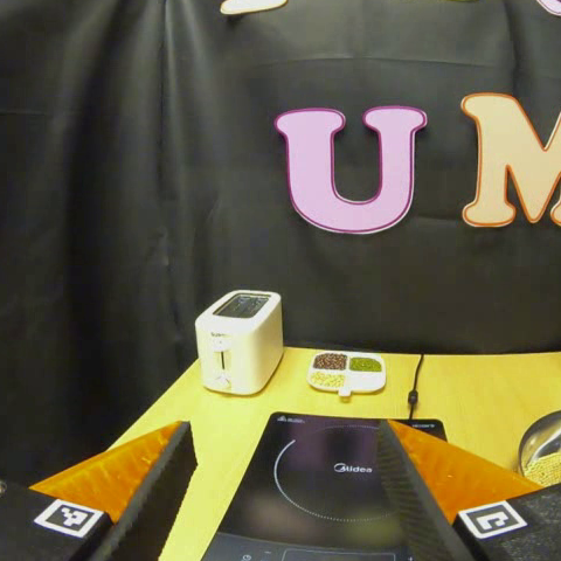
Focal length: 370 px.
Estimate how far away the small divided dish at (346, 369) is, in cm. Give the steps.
True span ≈ 16.0 cm
Edge pixels: (307, 374), (386, 374)
Span in pixels = 386 − 307 = 79 px
Depth = focal length × true span / span in pixels = 370 × 16.0 / 79 = 74.9 cm
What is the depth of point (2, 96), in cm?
42.3
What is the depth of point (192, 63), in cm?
78.5
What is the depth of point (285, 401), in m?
0.64
